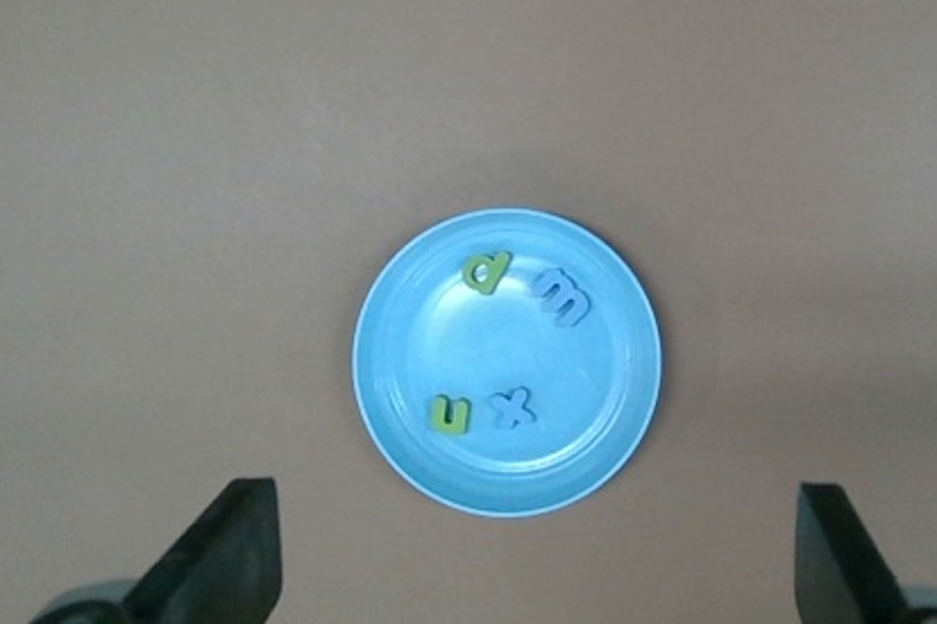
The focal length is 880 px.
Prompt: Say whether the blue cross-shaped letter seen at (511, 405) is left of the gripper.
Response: yes

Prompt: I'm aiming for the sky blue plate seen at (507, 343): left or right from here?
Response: left

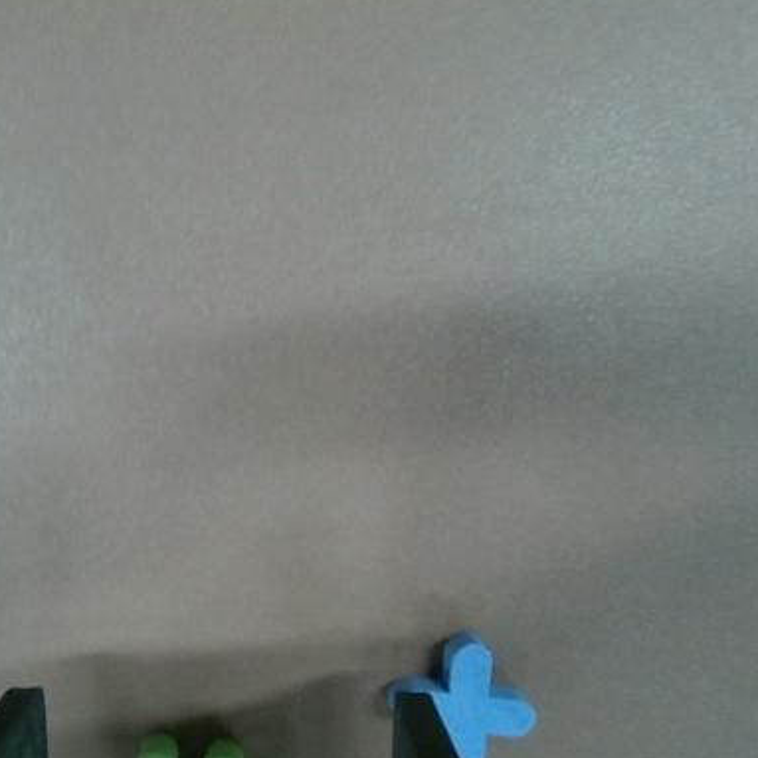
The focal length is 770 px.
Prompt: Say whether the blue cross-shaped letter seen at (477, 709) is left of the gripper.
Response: no

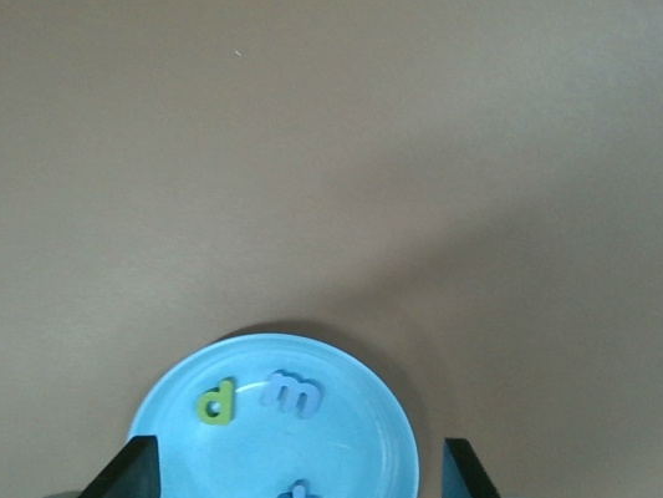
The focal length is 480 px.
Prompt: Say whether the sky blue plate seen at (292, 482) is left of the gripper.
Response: yes

